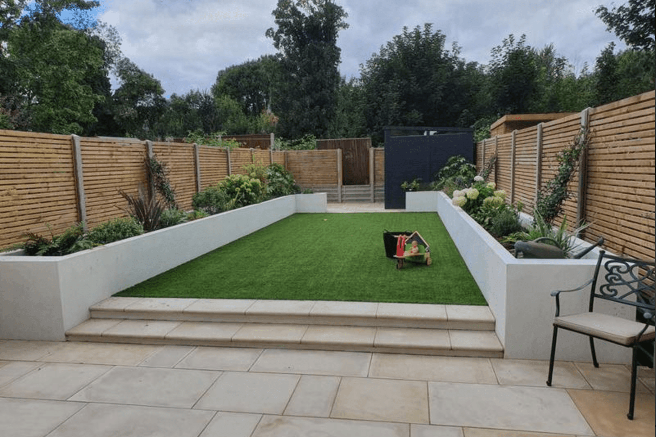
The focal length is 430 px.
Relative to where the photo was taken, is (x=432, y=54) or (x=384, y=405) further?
(x=432, y=54)

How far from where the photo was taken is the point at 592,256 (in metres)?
3.93

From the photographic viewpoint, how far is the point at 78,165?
19.4 ft

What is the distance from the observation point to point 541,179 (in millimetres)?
6082

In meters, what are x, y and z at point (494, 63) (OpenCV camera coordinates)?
(8.57, -8.00, 22.30)

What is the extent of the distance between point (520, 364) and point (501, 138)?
7.08 metres

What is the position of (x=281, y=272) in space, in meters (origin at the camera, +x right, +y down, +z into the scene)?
(-0.62, 0.71, 5.69)

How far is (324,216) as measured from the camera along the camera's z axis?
1177 cm

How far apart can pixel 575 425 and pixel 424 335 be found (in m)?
1.38

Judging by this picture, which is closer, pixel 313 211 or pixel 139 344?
pixel 139 344

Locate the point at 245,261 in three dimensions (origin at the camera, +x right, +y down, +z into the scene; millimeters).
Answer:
(-1231, 638, 6461)

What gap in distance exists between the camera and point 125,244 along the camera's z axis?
5.15 meters

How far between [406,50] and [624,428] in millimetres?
24803

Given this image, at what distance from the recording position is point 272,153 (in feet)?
48.4

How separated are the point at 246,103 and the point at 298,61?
60.4ft

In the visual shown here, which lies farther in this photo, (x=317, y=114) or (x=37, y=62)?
(x=317, y=114)

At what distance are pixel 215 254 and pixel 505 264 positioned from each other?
486cm

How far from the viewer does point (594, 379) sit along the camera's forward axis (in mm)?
3115

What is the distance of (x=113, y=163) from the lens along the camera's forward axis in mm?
6703

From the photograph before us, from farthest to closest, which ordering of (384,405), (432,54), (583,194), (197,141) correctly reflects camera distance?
(432,54)
(197,141)
(583,194)
(384,405)

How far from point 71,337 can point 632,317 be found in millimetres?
4864

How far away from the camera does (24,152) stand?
508 cm

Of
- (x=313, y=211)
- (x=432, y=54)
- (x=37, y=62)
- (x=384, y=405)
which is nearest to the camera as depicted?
(x=384, y=405)
